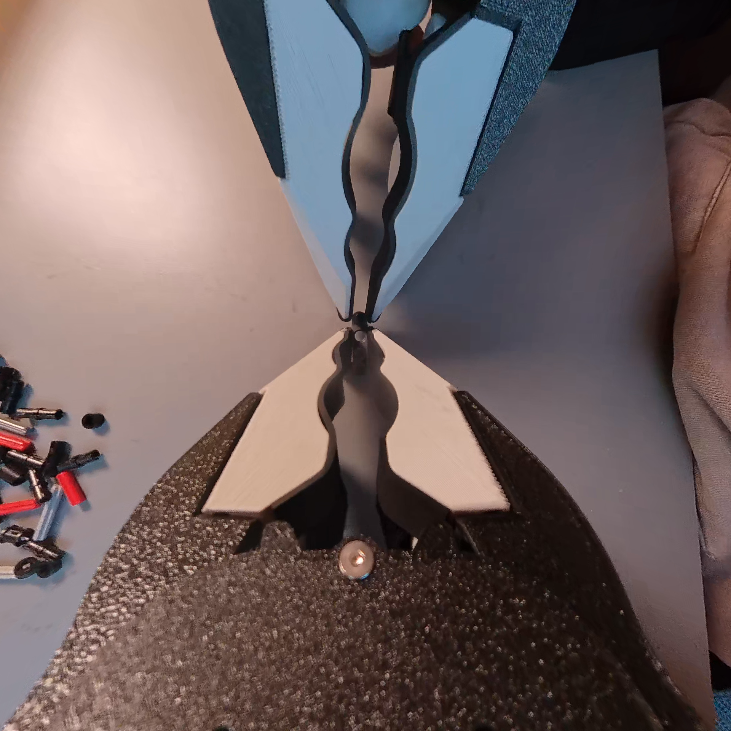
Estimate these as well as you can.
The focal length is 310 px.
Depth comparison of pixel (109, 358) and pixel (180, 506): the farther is pixel (109, 358).
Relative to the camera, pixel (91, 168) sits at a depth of sixteen centimetres.
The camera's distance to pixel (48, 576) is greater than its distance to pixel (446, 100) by five centimetres.
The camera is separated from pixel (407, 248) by twelve centimetres.
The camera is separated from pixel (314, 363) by eleven centimetres.
